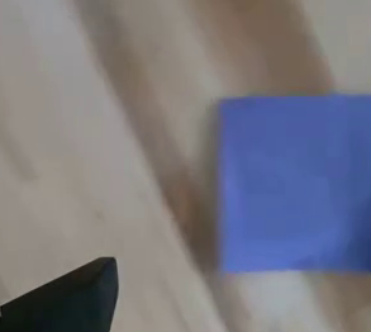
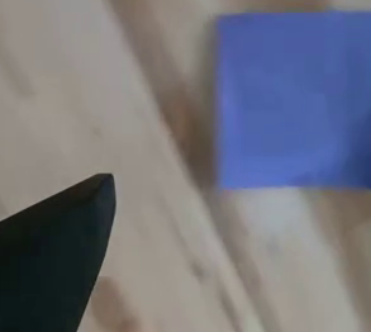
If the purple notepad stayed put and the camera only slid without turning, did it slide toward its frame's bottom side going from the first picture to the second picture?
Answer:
yes
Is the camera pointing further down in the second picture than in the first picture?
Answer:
yes
